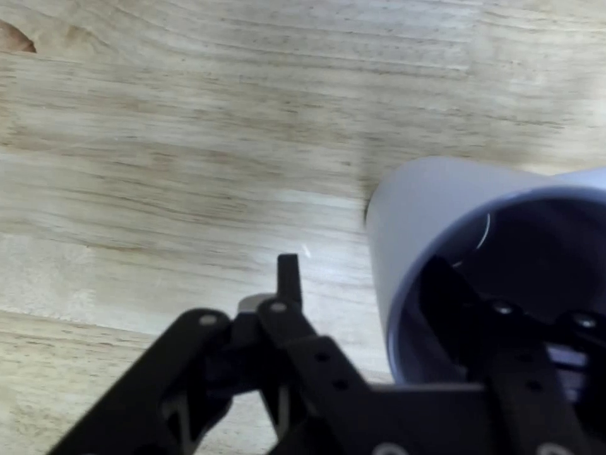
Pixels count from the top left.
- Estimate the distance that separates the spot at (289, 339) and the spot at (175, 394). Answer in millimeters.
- distance from the spot at (289, 339) to the spot at (175, 394) is roughly 28 millimeters
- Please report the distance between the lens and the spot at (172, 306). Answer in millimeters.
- From where the picture was taken, the spot at (172, 306) is about 273 millimeters away.
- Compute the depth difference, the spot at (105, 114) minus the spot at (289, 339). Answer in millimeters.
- Depth-wise, the spot at (105, 114) exceeds the spot at (289, 339) by 136 millimeters.
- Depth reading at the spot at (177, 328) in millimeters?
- As far as I can tell, the spot at (177, 328) is 113 millimeters from the camera.
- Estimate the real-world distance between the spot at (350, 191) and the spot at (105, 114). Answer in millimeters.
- The vector from the spot at (350, 191) to the spot at (105, 114) has a length of 138 millimeters.
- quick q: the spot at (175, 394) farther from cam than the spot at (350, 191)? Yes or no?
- no
